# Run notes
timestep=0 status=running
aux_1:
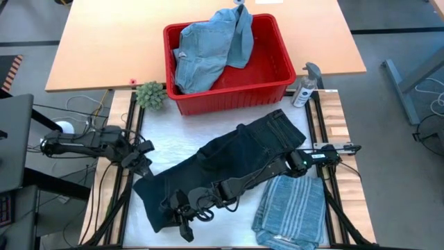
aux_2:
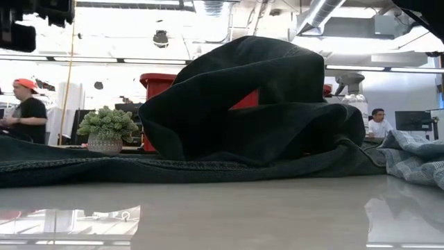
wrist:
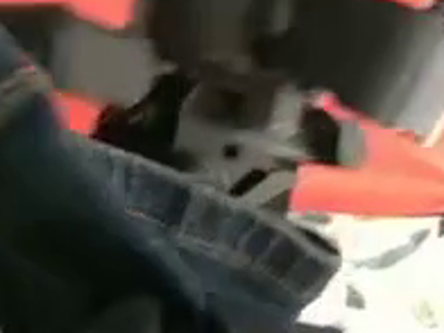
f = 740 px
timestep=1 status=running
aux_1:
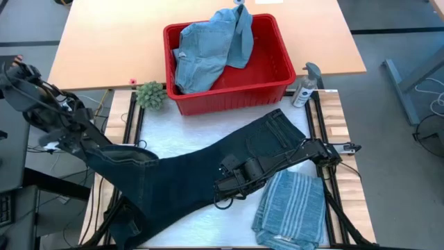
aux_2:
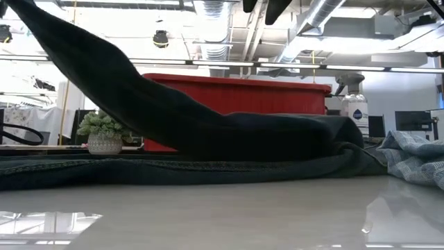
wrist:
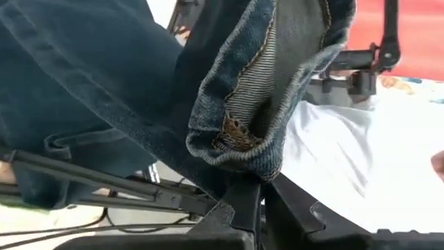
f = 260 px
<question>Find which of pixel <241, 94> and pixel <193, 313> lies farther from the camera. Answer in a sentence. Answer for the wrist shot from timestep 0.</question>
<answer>Of pixel <241, 94> and pixel <193, 313>, the camera is farther from pixel <241, 94>.</answer>
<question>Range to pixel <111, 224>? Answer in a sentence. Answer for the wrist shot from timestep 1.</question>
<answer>Pixel <111, 224> lies at roughly 571mm from the camera.</answer>
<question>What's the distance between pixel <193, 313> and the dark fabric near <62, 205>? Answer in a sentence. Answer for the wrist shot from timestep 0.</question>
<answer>The real-world distance between pixel <193, 313> and the dark fabric near <62, 205> is approximately 23mm.</answer>
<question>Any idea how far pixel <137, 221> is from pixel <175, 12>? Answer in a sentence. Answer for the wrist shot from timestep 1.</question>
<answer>The distance separating pixel <137, 221> and pixel <175, 12> is roughly 499mm.</answer>
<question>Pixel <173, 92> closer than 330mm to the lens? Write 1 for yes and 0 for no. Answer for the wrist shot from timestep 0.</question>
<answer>1</answer>
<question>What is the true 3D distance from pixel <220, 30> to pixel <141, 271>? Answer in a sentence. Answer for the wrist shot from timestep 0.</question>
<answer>From pixel <220, 30> to pixel <141, 271> it is 143mm.</answer>
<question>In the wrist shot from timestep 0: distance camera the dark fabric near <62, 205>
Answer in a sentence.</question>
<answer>The z-distance from the camera to the dark fabric near <62, 205> is 97mm.</answer>
